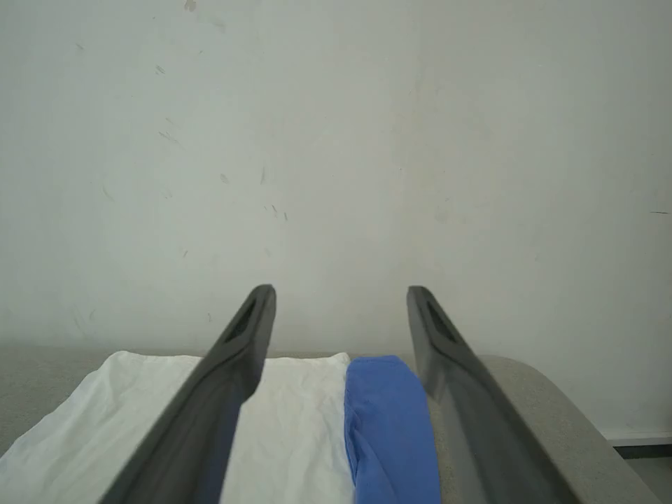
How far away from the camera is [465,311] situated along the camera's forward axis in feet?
2.06

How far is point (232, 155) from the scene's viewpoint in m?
0.54

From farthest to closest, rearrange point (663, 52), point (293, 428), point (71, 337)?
1. point (71, 337)
2. point (663, 52)
3. point (293, 428)

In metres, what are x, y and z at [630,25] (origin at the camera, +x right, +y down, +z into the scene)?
(0.429, -0.331, 0.467)

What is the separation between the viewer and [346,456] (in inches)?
12.71

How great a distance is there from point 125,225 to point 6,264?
252 mm

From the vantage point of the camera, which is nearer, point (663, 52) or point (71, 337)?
point (663, 52)

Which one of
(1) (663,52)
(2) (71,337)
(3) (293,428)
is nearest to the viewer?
(3) (293,428)

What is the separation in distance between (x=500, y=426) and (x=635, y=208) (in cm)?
69.6

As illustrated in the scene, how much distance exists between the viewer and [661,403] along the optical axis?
0.70 metres

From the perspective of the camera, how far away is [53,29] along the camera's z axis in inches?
18.84

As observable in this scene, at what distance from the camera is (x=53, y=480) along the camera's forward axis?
300 millimetres

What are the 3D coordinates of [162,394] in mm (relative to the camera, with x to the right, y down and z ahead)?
(-211, 173, 418)

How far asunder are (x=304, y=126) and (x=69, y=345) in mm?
618

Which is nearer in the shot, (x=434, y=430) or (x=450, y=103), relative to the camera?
(x=434, y=430)

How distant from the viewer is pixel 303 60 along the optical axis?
492mm

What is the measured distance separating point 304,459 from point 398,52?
20.74 inches

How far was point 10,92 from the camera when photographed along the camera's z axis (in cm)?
51.0

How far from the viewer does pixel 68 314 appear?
2.110 feet

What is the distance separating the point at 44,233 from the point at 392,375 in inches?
24.67

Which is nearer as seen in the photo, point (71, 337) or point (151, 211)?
point (151, 211)

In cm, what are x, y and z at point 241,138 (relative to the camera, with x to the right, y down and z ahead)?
(-14.7, -17.5, 53.1)

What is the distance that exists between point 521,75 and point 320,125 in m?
0.31
